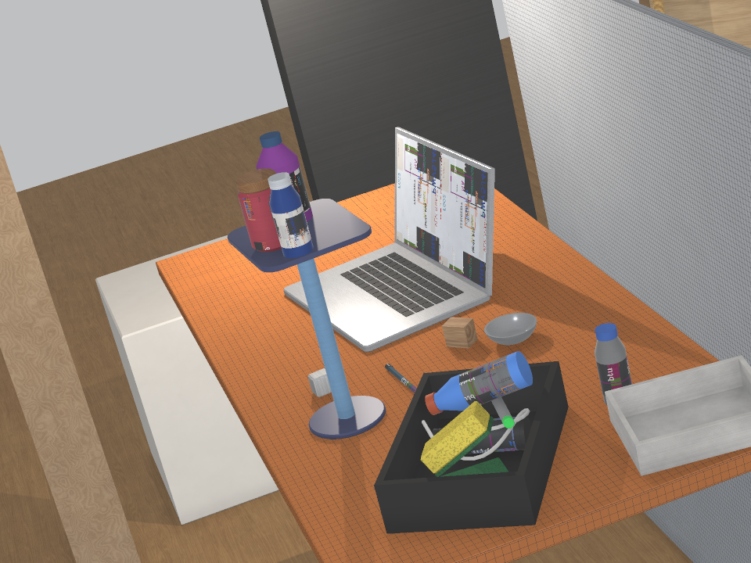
**How far away does the sponge at (x=457, y=439) sit from the point where this was shot? Report lengths in centimeters. Round it. Answer in JSON.**
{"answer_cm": 220}

**What distance separates pixel (x=479, y=225) from the camera? Report lengths in centimeters. Round it. Answer in JSON.**
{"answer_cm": 281}

**What's the distance from my viewpoint to the jar at (x=258, y=209)? Report lengths in centimeters. Round it. Answer in JSON.**
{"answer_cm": 236}

**Tell me: the pencil at (x=400, y=378) or pixel (x=418, y=224), which is nearer the camera? Answer in JSON.**
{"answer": "pencil at (x=400, y=378)"}

**What is the depth value of the bottle at (x=611, y=359)? Report lengths in centimeters. Round it. Answer in JSON.**
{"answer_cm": 238}

**Which object, pixel (x=693, y=334) or pixel (x=636, y=384), has more distance to the camera? Answer in JSON.**
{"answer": "pixel (x=693, y=334)"}

**what depth is pixel (x=633, y=62) at
Report lengths in centimeters. Round it. Answer in JSON.**
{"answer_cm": 284}

